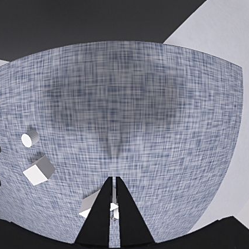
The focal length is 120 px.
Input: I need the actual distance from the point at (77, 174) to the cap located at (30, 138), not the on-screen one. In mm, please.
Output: 93
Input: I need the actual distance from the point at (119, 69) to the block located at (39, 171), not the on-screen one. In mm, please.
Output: 180
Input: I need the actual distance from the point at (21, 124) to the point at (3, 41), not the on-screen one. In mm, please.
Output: 550
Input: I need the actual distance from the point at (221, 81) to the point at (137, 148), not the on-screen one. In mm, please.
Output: 182
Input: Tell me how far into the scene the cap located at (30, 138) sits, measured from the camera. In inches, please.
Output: 5.1
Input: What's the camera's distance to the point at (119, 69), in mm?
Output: 138
